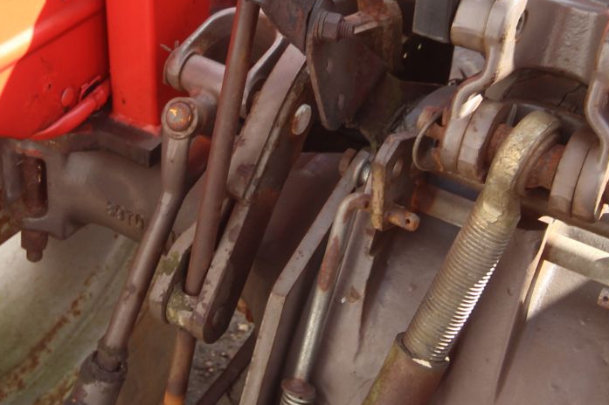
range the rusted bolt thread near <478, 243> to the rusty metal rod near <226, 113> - 17.5 cm
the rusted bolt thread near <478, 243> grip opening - 2.6 cm
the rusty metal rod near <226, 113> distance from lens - 80.3 cm
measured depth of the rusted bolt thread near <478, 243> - 70.4 cm
